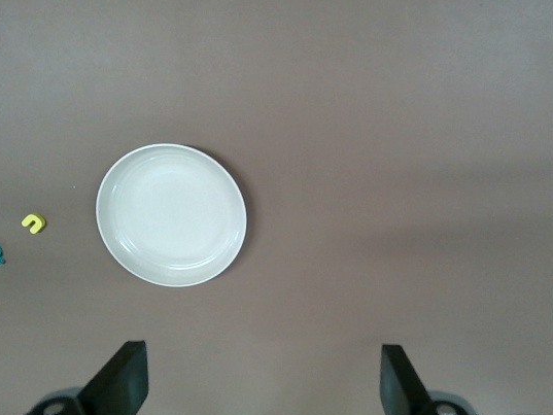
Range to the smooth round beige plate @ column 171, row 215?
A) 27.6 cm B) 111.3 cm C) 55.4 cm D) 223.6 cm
C
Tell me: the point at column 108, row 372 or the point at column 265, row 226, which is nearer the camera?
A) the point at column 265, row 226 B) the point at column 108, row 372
B
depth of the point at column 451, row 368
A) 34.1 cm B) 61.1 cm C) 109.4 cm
B
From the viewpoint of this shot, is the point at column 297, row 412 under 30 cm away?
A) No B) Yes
A
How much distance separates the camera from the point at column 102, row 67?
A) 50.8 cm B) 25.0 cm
A
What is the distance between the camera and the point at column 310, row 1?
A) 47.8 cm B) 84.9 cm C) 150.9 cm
A
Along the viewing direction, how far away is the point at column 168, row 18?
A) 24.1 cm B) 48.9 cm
B
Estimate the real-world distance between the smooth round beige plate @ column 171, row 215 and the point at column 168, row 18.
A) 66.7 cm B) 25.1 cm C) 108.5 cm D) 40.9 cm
B
